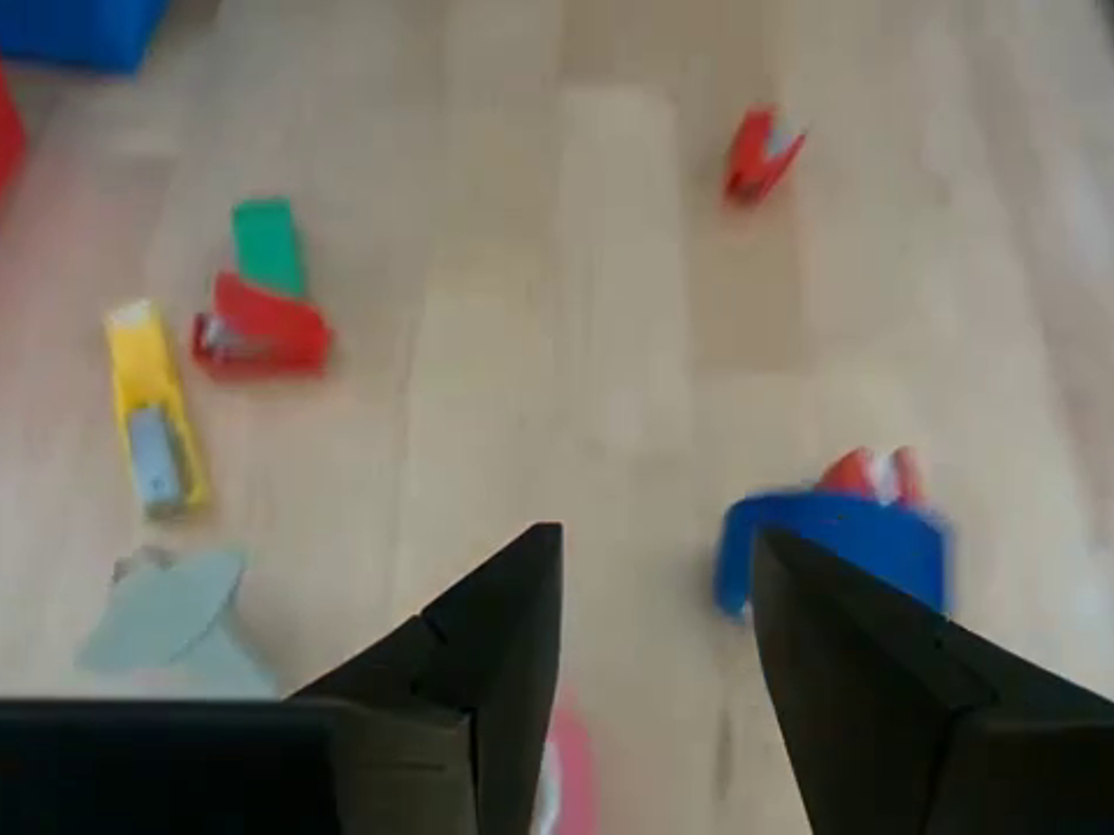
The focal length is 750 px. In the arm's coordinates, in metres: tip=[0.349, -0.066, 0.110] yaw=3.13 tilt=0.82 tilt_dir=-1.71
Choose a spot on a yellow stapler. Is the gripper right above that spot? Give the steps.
Yellow stapler: at (152, 441)
Spot straight below the gripper: (565, 675)
Offset right in the picture ≈ -0.124 m
Offset up in the picture ≈ 0.062 m
Picture right, in the arm's axes = (cos(yaw), sin(yaw)) = (cos(3.13), sin(3.13)) = (-1.000, 0.012)
Picture up, in the arm's axes = (-sin(yaw), cos(yaw)) = (-0.012, -1.000)
Move = offset right × picture right + offset up × picture up = -0.124 × (-1.000, 0.012) + 0.062 × (-0.012, -1.000) = (0.123, -0.063) m
Target = tip + move = (0.349, -0.066) + (0.123, -0.063) = (0.472, -0.129) m
Distance to move = √(0.123² + (-0.063)²) = 0.138 m
Lined up (within 0.02 m)? 0.138 ≥ 0.02, so no
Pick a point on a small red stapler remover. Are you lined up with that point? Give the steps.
Small red stapler remover: at (871, 476)
Spot straight below the gripper: (565, 675)
Offset right in the picture ≈ 0.099 m
Offset up in the picture ≈ 0.062 m
Picture right, in the arm's axes = (cos(yaw), sin(yaw)) = (cos(3.13), sin(3.13)) = (-1.000, 0.012)
Picture up, in the arm's axes = (-sin(yaw), cos(yaw)) = (-0.012, -1.000)
Move = offset right × picture right + offset up × picture up = 0.099 × (-1.000, 0.012) + 0.062 × (-0.012, -1.000) = (-0.100, -0.061) m
Target = tip + move = (0.349, -0.066) + (-0.100, -0.061) = (0.249, -0.127) m
Distance to move = √((-0.100)² + (-0.061)²) = 0.117 m
Lined up (within 0.02 m)? 0.117 ≥ 0.02, so no
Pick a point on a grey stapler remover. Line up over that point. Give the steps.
Grey stapler remover: at (163, 613)
Spot straight below the gripper: (565, 675)
Offset right in the picture ≈ -0.097 m
Offset up in the picture ≈ 0.006 m
Picture right, in the arm's axes = (cos(yaw), sin(yaw)) = (cos(3.13), sin(3.13)) = (-1.000, 0.012)
Picture up, in the arm's axes = (-sin(yaw), cos(yaw)) = (-0.012, -1.000)
Move = offset right × picture right + offset up × picture up = -0.097 × (-1.000, 0.012) + 0.006 × (-0.012, -1.000) = (0.097, -0.007) m
Target = tip + move = (0.349, -0.066) + (0.097, -0.007) = (0.446, -0.073) m
Distance to move = √(0.097² + (-0.007)²) = 0.097 m
Lined up before moving (within 0.02 m)? 0.097 ≥ 0.02, so no
